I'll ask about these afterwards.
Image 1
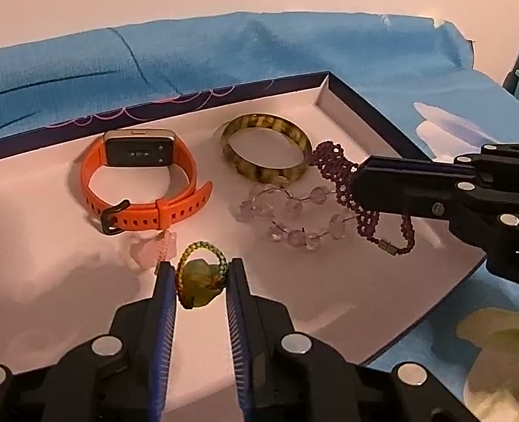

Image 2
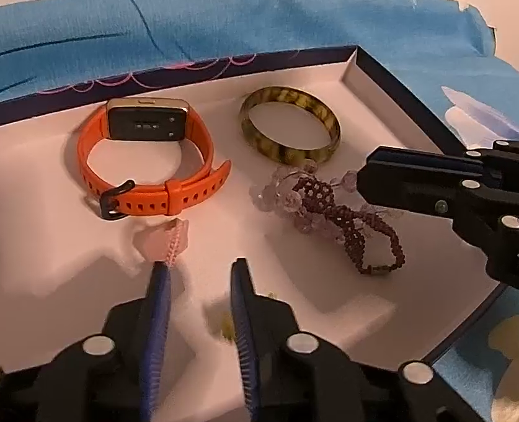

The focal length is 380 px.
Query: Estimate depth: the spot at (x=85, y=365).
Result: Its depth is about 7.0 cm.
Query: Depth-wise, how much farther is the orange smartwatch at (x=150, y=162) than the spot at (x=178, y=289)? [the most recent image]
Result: The orange smartwatch at (x=150, y=162) is farther by 3.4 cm.
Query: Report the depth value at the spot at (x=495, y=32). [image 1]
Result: It's 61.1 cm away.
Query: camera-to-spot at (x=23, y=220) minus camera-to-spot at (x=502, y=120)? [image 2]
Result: I'd say -16.5 cm.
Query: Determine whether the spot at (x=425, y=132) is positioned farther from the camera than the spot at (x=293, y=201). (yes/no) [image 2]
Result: yes
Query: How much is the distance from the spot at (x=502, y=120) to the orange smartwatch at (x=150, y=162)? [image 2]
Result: Around 32.9 cm.
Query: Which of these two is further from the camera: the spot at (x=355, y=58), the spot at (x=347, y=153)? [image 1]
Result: The spot at (x=355, y=58).
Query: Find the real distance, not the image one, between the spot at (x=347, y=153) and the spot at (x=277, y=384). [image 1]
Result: I'd say 22.2 cm.
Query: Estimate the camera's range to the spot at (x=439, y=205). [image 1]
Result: 13.6 cm or so.
